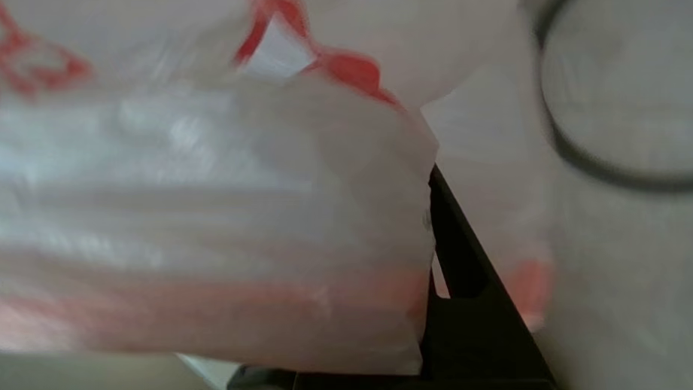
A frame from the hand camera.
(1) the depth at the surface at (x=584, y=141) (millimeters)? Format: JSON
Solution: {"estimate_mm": 487}
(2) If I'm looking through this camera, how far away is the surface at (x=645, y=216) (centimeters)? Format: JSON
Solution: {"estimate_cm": 50.5}
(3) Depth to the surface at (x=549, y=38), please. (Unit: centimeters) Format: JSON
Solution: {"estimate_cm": 44.3}
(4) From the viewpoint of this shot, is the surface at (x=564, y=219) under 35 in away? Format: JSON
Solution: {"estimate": true}
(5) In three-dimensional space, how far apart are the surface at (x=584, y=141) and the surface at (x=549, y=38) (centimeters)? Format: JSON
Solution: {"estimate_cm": 11.6}
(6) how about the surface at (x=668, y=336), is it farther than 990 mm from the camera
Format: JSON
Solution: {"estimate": false}
